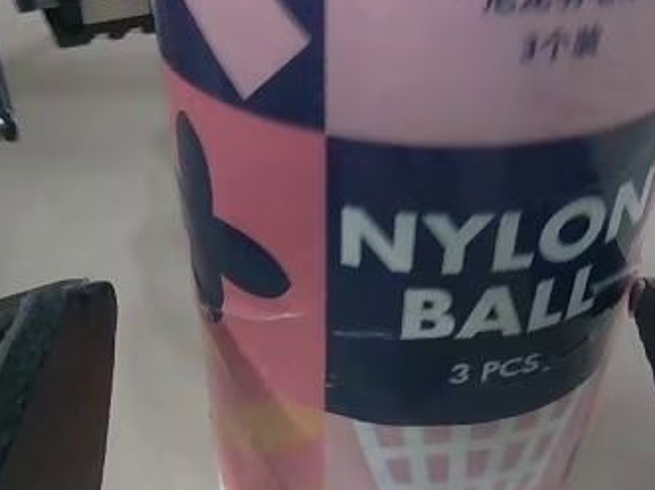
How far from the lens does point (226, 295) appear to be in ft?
0.30

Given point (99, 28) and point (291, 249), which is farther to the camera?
point (99, 28)

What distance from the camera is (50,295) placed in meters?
0.08

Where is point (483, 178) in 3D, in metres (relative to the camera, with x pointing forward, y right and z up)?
(0.072, 0.014, 0.006)

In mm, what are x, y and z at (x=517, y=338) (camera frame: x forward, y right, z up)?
(87, 21, -10)

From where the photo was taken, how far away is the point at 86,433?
0.277 feet

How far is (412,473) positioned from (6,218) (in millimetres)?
154

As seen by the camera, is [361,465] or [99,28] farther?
[99,28]

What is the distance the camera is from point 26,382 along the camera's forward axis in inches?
2.69

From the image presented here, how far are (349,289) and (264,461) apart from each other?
40 mm

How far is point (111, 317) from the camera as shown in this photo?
0.313 feet

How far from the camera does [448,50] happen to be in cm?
6.5

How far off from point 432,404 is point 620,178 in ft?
0.11

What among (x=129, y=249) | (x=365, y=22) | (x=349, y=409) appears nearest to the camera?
(x=365, y=22)

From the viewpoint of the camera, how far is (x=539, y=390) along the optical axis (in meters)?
0.10

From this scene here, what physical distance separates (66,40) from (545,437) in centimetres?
16.6

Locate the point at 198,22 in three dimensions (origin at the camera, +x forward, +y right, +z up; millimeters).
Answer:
(72, -12, 21)

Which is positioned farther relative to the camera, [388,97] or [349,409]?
[349,409]

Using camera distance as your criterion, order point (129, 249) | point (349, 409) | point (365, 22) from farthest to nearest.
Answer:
point (129, 249) → point (349, 409) → point (365, 22)

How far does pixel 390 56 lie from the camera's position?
6.5 centimetres

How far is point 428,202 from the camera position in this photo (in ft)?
0.24

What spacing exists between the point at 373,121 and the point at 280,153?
1.0 cm
